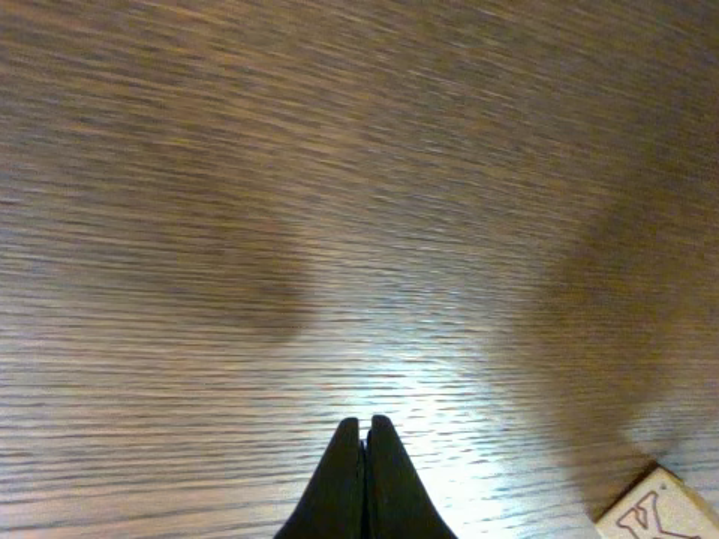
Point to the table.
[114, 120]
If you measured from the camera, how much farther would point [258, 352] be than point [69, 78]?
About 2.6 cm
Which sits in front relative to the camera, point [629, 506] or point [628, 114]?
Point [628, 114]
